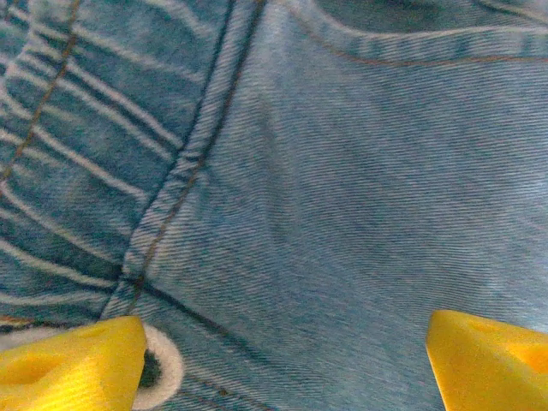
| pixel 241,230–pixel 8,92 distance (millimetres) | 90 |
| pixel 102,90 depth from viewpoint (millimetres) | 114 |
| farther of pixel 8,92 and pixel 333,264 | pixel 333,264 |
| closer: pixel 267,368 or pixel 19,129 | pixel 19,129 |
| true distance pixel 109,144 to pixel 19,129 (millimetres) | 28 |
